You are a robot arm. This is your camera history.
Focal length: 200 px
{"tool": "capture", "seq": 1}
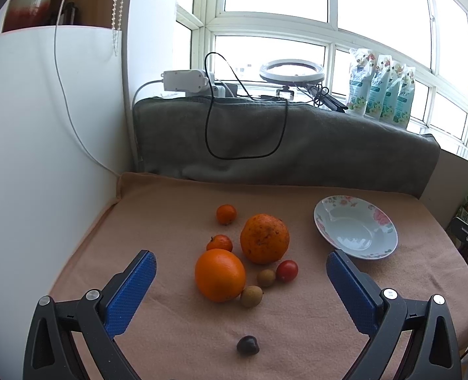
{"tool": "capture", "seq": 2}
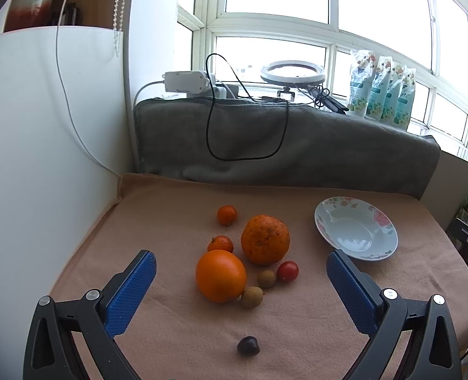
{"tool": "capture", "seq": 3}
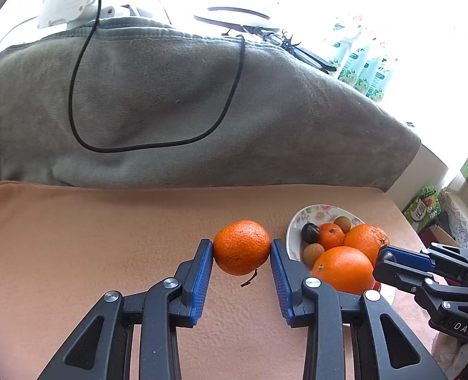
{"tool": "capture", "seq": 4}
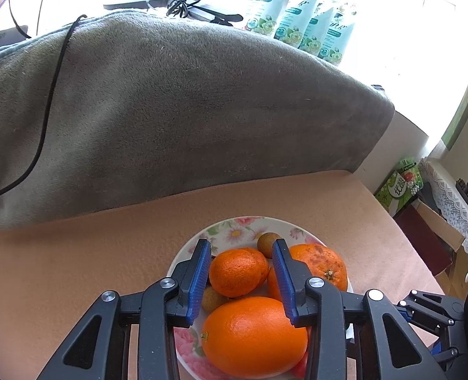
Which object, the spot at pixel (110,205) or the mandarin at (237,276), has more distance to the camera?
spot at pixel (110,205)

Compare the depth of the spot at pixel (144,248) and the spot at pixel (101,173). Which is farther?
spot at pixel (144,248)

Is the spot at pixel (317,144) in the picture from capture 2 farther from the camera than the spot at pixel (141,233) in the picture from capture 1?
Yes.

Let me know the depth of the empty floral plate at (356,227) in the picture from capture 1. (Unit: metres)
0.351

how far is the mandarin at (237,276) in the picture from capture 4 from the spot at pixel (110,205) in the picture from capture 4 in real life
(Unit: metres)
0.145

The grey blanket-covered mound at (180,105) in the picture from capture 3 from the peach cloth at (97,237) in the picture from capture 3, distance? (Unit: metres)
0.164

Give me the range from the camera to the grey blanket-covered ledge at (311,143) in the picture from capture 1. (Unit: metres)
0.390

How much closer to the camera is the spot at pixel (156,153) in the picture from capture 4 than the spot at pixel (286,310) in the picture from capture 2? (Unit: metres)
0.063

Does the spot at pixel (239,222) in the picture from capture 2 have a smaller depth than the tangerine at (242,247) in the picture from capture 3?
No.

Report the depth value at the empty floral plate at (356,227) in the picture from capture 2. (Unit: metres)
0.354

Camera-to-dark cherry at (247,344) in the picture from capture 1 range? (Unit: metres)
0.173

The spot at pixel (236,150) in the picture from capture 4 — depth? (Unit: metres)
0.214

